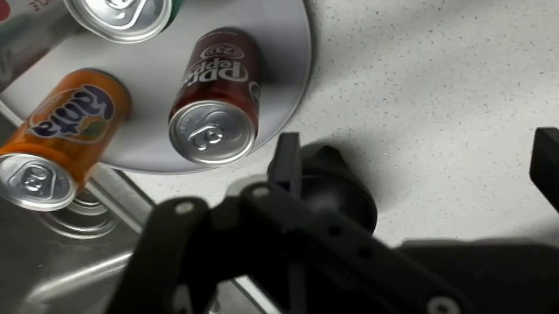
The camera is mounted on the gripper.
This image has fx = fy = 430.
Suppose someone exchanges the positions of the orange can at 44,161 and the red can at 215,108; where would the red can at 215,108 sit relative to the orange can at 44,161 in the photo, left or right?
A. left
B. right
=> A
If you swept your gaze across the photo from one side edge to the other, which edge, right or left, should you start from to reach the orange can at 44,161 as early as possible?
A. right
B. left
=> B
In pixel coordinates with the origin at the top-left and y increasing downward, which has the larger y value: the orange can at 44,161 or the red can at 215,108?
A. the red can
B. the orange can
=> B
